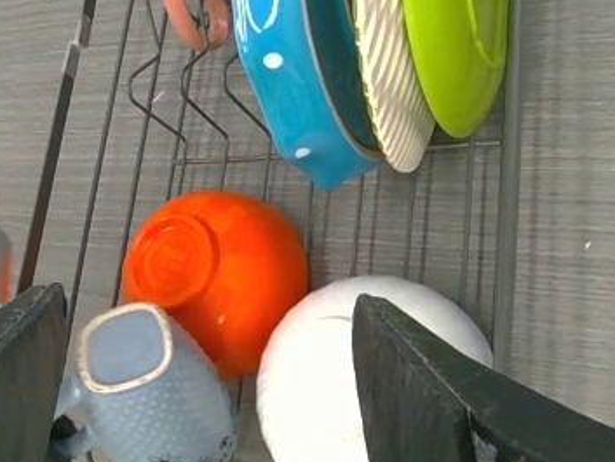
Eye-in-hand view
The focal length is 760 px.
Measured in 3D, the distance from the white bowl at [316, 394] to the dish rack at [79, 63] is 376 mm.
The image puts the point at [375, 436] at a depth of 129 mm.
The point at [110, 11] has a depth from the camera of 588 mm.
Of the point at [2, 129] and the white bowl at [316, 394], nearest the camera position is the white bowl at [316, 394].
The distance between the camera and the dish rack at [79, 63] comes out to 586 mm.
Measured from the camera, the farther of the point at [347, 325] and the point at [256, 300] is the point at [256, 300].
